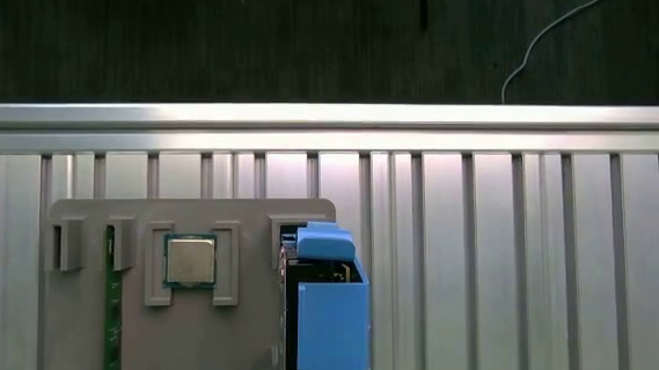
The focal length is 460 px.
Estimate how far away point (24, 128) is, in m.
0.337
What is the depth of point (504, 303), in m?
0.345
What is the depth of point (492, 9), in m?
1.208
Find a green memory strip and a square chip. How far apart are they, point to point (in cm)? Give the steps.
Green memory strip: pixel (111, 334), depth ≈ 30.7 cm
Square chip: pixel (189, 260), depth ≈ 31.5 cm
Difference across the image ≈ 7.1 cm
Depth difference = 31.5 - 30.7 = 0.8 cm
Distance = sqrt(difference across the image^2 + depth difference^2) = sqrt(7.1^2 + 0.8^2) = 7.1 cm
